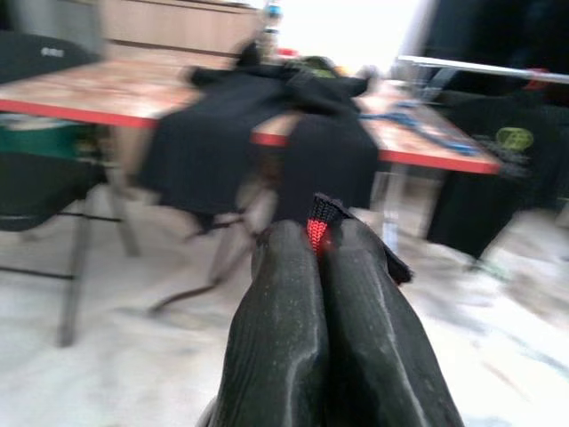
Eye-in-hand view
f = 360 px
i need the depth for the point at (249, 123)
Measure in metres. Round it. 0.58 m
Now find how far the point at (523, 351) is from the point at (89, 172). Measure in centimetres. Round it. 143 cm
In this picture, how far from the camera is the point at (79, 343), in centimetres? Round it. 98 cm
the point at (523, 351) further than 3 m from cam No
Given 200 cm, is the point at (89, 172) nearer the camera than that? Yes
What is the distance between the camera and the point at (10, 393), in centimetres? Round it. 85 cm
